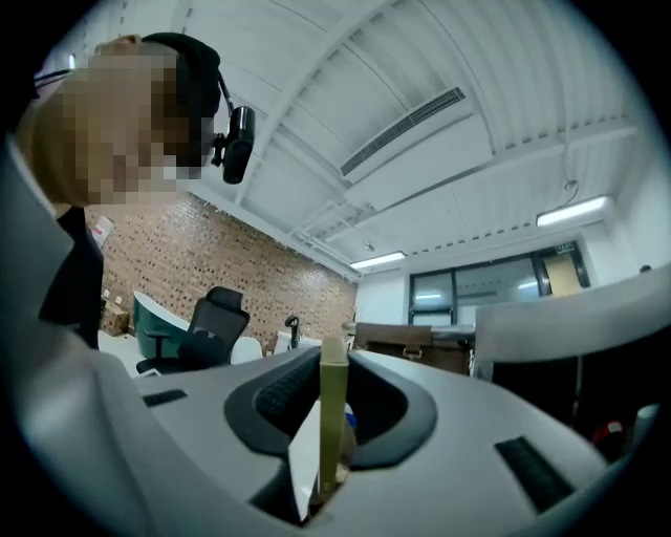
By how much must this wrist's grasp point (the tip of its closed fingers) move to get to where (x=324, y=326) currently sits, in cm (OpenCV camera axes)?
(-23.3, 129.4, 334.0)

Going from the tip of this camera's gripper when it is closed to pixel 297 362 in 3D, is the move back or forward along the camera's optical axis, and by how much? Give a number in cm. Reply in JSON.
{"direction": "back", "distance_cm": 2.4}

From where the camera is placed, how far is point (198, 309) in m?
1.11

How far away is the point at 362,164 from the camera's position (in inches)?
57.82

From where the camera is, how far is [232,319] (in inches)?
46.15

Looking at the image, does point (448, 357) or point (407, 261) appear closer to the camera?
point (448, 357)

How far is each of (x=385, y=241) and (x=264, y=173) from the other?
2.41 metres

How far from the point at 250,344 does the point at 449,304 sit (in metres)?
3.61

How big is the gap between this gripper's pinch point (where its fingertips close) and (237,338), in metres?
1.39

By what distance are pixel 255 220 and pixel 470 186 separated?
354.9cm

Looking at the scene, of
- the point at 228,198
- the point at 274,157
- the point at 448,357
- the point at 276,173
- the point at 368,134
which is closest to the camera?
the point at 448,357

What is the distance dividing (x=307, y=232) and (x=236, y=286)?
168.0 centimetres

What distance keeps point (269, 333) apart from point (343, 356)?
3.06 m

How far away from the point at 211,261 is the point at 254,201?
1333 mm

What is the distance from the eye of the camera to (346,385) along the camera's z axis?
0.09 metres

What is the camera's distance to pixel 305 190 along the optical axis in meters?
2.30

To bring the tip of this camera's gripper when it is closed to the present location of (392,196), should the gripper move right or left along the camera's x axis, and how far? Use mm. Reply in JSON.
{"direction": "right", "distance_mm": 685}

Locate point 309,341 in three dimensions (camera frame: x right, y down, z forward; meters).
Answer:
(-0.475, 1.396, 2.796)

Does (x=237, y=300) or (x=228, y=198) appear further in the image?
(x=228, y=198)

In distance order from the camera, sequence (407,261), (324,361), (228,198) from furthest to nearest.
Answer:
(407,261), (228,198), (324,361)

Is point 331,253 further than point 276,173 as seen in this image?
Yes

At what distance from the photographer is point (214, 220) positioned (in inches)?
93.78

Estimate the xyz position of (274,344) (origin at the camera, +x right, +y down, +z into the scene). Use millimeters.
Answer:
(-1129, 1435, 2661)

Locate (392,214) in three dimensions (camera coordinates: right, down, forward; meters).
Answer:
(0.885, -0.812, 2.290)

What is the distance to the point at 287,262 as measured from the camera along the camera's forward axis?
126.38 inches

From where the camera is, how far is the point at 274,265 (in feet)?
9.85

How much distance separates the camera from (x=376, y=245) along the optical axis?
316.3cm
